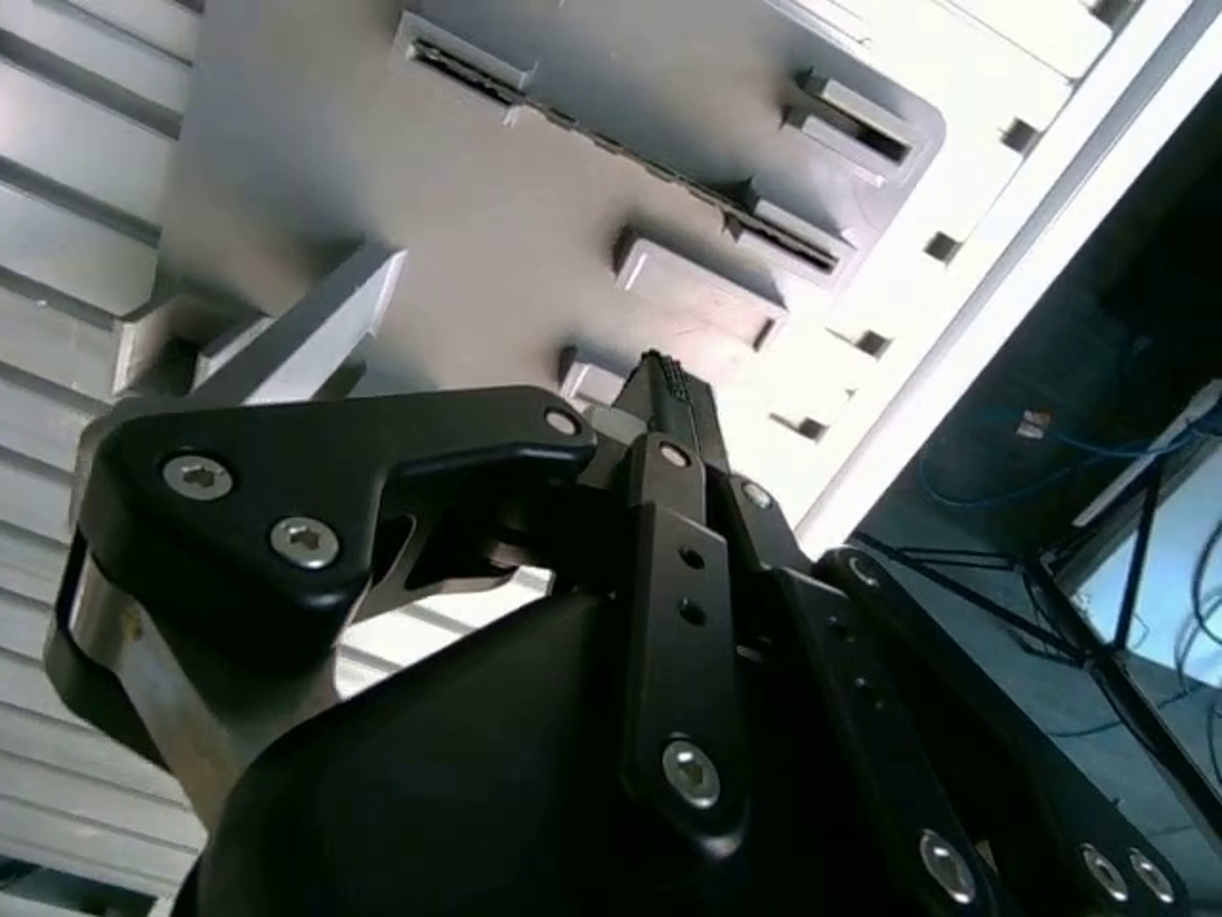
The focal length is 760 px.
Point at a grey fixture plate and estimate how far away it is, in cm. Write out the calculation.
Position in the image: (325, 142)
Edge pixels: (168, 193), (905, 193)
Apparent span = 905 - 168 = 737 px
Actual span ≈ 24.1 cm
Distance = focal length * actual span / apparent span = 760 * 24.1 / 737 = 24.9 cm
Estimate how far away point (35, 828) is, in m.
0.43
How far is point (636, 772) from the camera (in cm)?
6.4
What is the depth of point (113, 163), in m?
0.25
